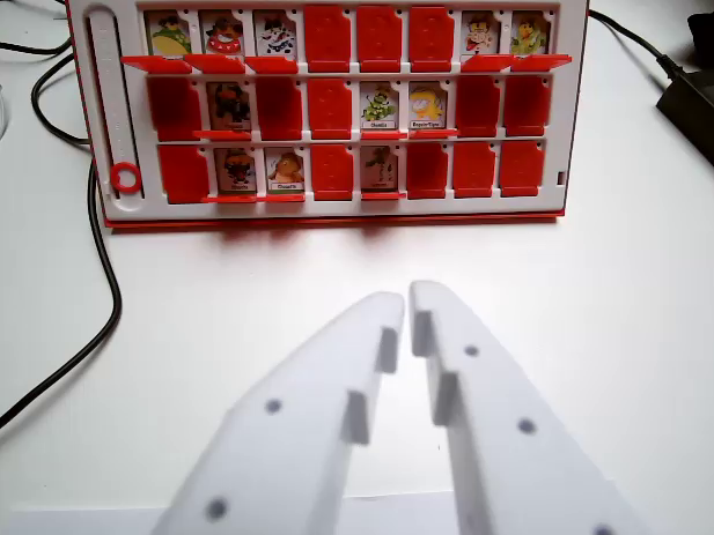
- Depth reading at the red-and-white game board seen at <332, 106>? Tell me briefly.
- Estimated at 25.0 cm.
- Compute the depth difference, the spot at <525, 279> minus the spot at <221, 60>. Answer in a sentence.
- My estimate is 3.9 cm.
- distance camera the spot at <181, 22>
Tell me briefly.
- Maybe 23.6 cm.
